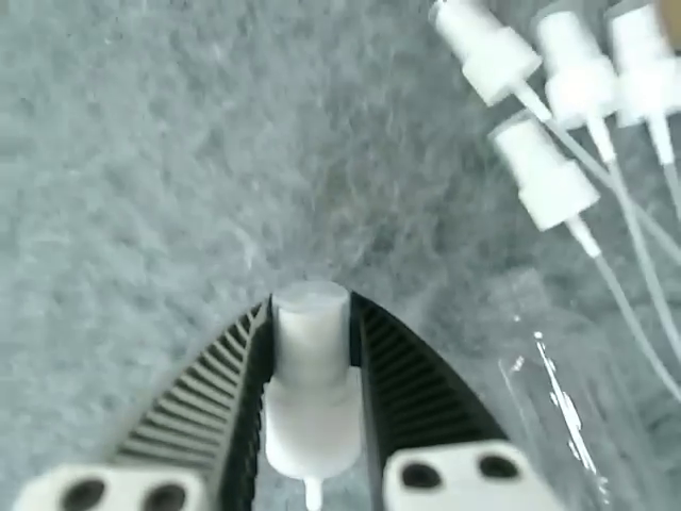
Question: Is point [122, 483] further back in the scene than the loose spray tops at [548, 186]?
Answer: No

